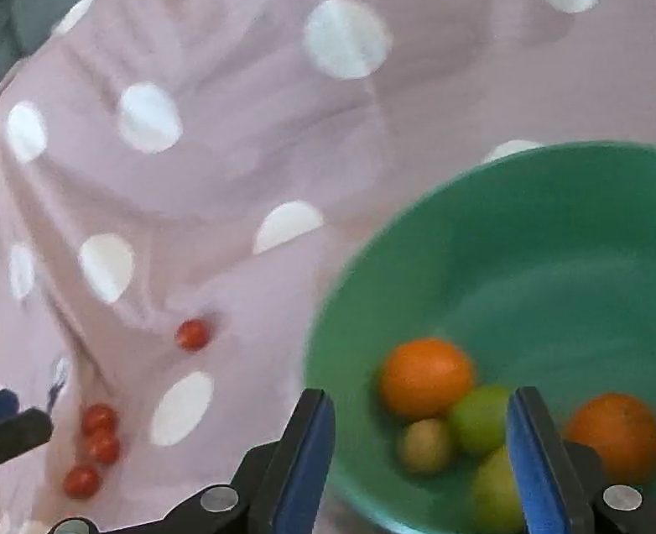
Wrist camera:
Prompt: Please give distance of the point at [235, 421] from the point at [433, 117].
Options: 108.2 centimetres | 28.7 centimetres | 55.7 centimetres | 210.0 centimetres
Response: 28.7 centimetres

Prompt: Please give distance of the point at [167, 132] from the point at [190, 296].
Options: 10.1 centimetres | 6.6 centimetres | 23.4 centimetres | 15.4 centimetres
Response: 15.4 centimetres

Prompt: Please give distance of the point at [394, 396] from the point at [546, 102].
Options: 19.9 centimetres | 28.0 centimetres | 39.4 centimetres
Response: 28.0 centimetres

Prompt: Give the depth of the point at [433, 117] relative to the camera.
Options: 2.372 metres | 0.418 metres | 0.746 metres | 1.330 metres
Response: 0.418 metres

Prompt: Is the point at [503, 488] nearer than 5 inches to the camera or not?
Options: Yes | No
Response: No

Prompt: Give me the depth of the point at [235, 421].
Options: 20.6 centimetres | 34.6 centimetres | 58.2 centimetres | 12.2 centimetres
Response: 34.6 centimetres

